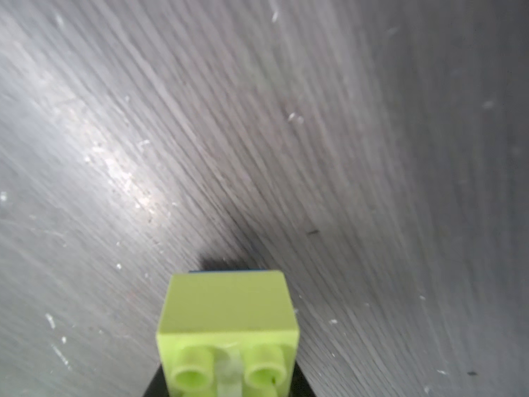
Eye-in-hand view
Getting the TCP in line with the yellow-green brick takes 2 millimetres left and 37 millimetres up.
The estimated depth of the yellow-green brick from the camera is 58 millimetres.
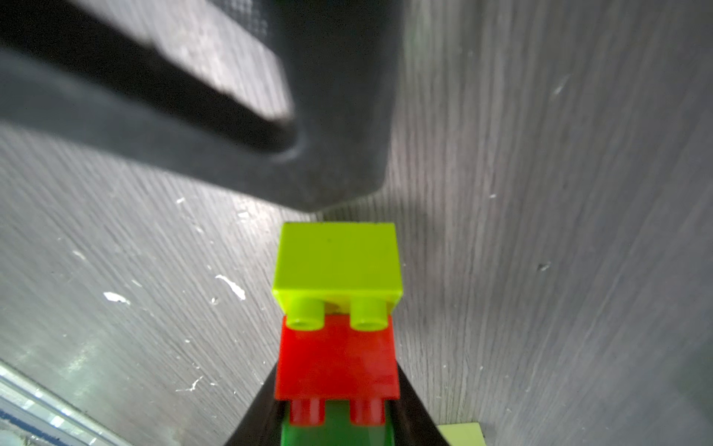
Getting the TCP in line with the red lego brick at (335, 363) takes 3 millimetres left and 27 millimetres up.
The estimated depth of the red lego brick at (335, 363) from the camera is 66 millimetres.
